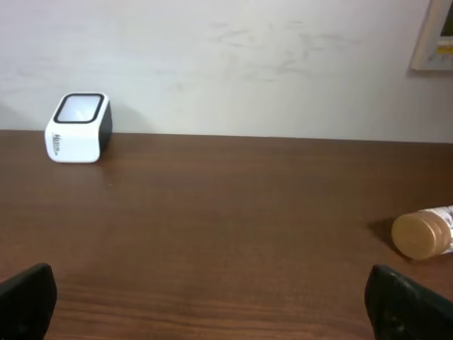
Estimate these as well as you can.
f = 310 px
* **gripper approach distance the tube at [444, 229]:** 18.7 centimeters
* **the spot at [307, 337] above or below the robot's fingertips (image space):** below
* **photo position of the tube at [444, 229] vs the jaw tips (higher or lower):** higher
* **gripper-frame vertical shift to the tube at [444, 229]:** down: 11.5 centimeters
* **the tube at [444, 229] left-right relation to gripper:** right
